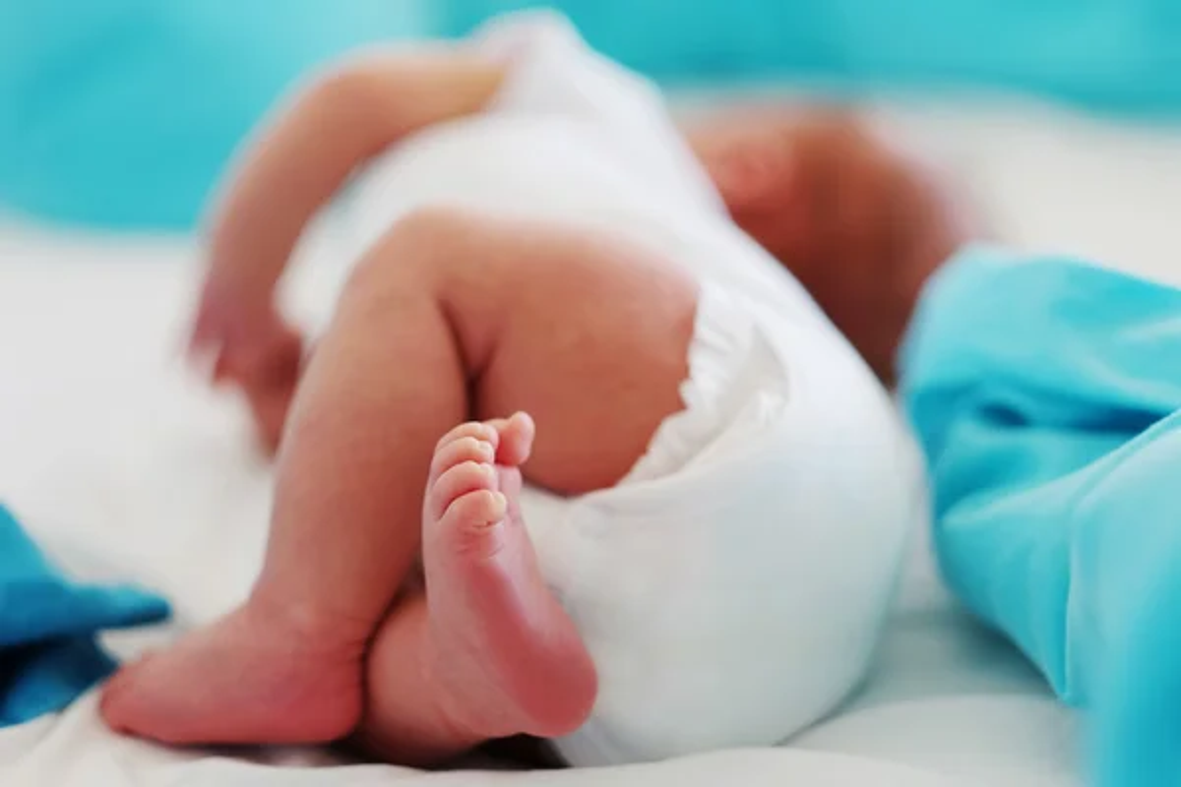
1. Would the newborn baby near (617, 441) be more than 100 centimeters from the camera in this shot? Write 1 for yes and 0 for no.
0
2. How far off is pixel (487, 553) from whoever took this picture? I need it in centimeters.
52.8 centimeters
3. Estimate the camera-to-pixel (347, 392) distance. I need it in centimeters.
59.2 centimeters
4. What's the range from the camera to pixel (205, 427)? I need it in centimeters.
83.7 centimeters
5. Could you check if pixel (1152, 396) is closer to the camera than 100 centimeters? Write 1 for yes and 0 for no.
1
